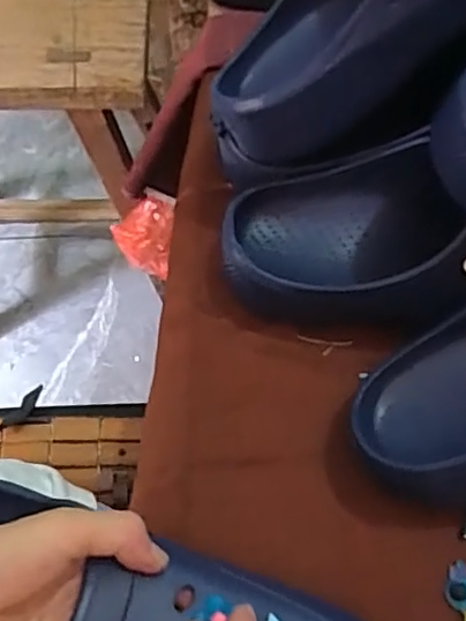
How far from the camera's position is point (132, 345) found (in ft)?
3.808

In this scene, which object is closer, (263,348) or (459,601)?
(459,601)

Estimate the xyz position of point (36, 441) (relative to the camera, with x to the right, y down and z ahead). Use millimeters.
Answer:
(-178, 121, 594)

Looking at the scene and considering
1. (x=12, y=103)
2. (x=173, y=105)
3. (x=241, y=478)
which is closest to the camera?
(x=241, y=478)

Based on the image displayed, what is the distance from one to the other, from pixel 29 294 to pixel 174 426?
845mm

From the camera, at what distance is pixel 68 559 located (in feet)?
0.900

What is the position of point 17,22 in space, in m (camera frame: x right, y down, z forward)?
(-0.215, -0.278, 0.723)

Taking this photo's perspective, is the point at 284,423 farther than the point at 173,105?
No

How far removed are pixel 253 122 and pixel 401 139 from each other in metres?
0.092

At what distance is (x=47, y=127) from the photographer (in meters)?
1.353

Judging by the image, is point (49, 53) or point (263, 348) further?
point (49, 53)

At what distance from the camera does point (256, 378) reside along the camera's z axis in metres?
0.429

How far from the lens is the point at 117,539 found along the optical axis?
0.937 feet

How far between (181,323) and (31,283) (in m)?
0.836

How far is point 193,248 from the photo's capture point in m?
0.475

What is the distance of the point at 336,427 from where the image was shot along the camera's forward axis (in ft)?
1.357

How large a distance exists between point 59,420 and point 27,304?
2.049 feet

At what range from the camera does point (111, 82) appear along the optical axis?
0.714m

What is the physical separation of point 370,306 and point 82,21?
500mm

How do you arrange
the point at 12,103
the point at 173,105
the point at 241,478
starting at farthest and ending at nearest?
the point at 12,103 > the point at 173,105 > the point at 241,478

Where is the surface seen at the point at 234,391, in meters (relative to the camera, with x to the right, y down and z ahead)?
(0.001, 0.055, 0.427)

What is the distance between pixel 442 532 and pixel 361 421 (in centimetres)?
8.7

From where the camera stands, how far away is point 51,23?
2.391 ft
